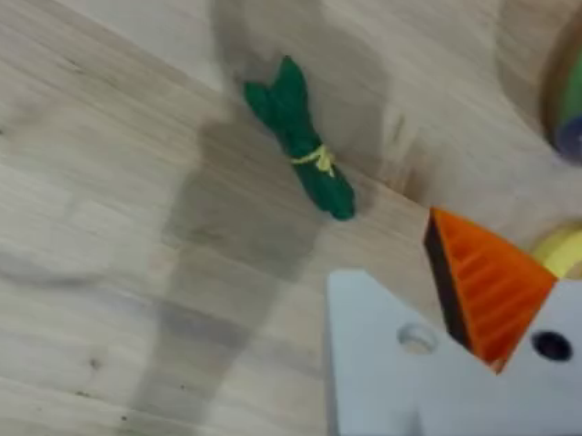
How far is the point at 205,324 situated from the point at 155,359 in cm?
4.1

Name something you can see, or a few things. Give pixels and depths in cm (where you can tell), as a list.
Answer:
- green vegetable [301,136]: 30.4 cm
- bare white holder [370,352]

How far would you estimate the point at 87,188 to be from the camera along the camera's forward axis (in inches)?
11.80

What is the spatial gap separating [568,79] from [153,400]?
1.165 ft

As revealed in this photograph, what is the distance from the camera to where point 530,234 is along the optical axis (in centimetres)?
38.6

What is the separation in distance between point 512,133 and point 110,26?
0.269m

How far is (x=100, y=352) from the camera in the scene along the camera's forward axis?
13.04 inches

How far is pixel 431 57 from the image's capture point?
325mm

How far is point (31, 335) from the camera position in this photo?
31.7 cm

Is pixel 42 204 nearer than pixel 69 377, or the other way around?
pixel 42 204

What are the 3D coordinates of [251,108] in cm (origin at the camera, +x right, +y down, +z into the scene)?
(-2.3, -6.5, 30.3)

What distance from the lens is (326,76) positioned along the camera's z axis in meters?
0.313

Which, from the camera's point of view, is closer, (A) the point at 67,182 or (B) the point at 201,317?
(A) the point at 67,182

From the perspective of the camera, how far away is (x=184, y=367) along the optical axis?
34.9 cm

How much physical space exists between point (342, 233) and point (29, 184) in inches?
7.68

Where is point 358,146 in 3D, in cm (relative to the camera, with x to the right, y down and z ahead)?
(4.4, -4.7, 33.1)

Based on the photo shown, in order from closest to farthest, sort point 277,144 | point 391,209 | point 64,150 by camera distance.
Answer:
1. point 64,150
2. point 277,144
3. point 391,209

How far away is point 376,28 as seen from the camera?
0.311m
